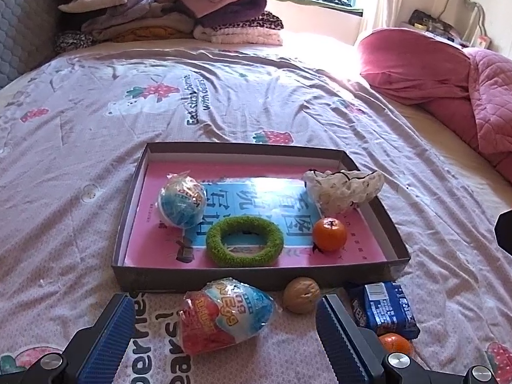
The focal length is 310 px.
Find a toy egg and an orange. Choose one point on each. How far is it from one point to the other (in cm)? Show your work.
Toy egg: pixel (182, 199), depth: about 30.0 cm
Orange: pixel (331, 234), depth: about 30.7 cm
Gap in the image plane: about 15.7 cm
Depth gap = 30.7 - 30.0 = 0.7 cm
Distance = sqrt(gap in the image plane^2 + depth gap^2) = sqrt(15.7^2 + 0.7^2) = 15.7 cm
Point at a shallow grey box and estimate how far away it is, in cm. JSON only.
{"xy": [135, 280], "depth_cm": 26.3}
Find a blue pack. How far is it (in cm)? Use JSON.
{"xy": [380, 306], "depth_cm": 24.8}
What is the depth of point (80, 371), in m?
0.07
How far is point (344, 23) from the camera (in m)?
2.38
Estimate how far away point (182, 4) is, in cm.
102.1
